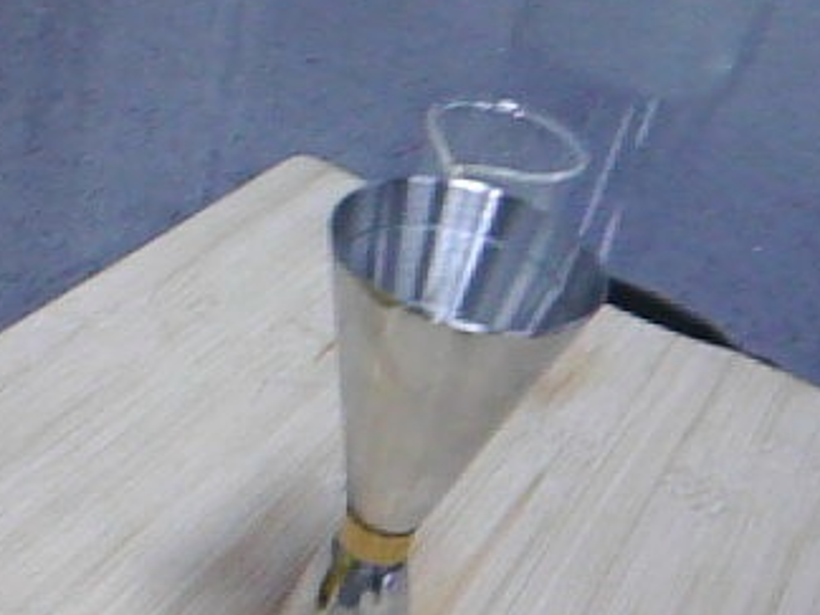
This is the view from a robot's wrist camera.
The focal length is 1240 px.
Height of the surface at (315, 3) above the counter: 0 inches.
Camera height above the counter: 9 inches.
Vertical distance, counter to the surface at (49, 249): 0 inches.
